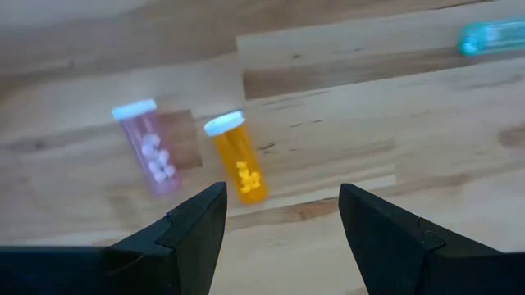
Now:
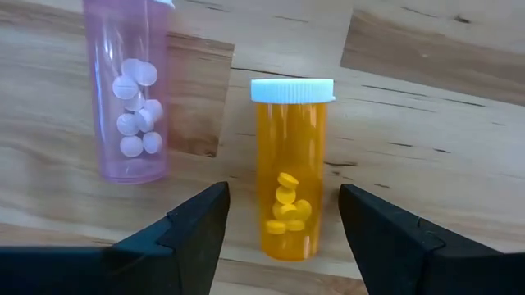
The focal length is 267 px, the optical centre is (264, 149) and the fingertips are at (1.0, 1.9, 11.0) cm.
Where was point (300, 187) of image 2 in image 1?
[249, 166]
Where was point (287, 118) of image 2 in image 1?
[226, 138]
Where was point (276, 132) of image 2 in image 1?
[225, 145]
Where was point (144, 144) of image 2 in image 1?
[165, 173]
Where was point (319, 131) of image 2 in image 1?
[244, 137]
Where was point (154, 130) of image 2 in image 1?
[168, 164]
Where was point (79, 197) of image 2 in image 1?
[141, 212]
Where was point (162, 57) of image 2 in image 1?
[160, 128]
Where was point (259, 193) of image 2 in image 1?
[229, 176]
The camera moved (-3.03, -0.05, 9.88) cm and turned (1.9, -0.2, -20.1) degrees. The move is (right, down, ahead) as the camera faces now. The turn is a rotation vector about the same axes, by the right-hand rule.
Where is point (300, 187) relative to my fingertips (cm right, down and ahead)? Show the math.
Same point in image 1: (249, 166)
Lens distortion: small
Without the rotation = (249, 166) rotated by (-1.9, 0.2, 20.1) degrees = (243, 169)
Shift in x = 243 − 300 = -57 px
Pixels from centre = 243 − 264 = -21 px
Depth = (focal length × move right − pixels from centre × move ahead) ÷ shift = (267 × (-3.03) − (-21) × 9.88) ÷ (-57) = (-809.01 − (-207.48)) ÷ (-57) = -601.53 ÷ (-57) = 10.6 cm
Right of the camera = (x − centre x) × depth ÷ focal length = (300 − 264) × 10.6 ÷ 267 = 1.4 cm
Down from the camera = (y − centre y) × depth ÷ focal length = (187 − 149) × 10.6 ÷ 267 = 1.5 cm
Offset = (right, down, depth) − fingertips = (1.4, 1.5, 10.6) − (1.0, 1.9, 11.0) = (0.4, -0.4, -0.4) cm
Would the fingertips close on that exact spot? yes
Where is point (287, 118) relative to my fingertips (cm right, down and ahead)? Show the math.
Same point in image 1: (226, 138)
Lens distortion: small
Without the rotation = (226, 138) rotated by (-1.9, 0.2, 20.1) degrees = (232, 134)
Shift in x = 232 − 287 = -55 px
Pixels from centre = 232 − 264 = -32 px
Depth = (focal length × move right − pixels from centre × move ahead) ÷ shift = (267 × (-3.03) − (-32) × 9.88) ÷ (-55) = (-809.01 − (-316.16)) ÷ (-55) = -492.85 ÷ (-55) = 9.0 cm
Right of the camera = (x − centre x) × depth ÷ focal length = (287 − 264) × 9.0 ÷ 267 = 0.8 cm
Down from the camera = (y − centre y) × depth ÷ focal length = (118 − 149) × 9.0 ÷ 267 = -1.0 cm
Offset = (right, down, depth) − fingertips = (0.8, -1.0, 9.0) − (1.0, 1.9, 11.0) = (-0.2, -2.9, -2.0) cm
Would the fingertips close on that exact spot? no
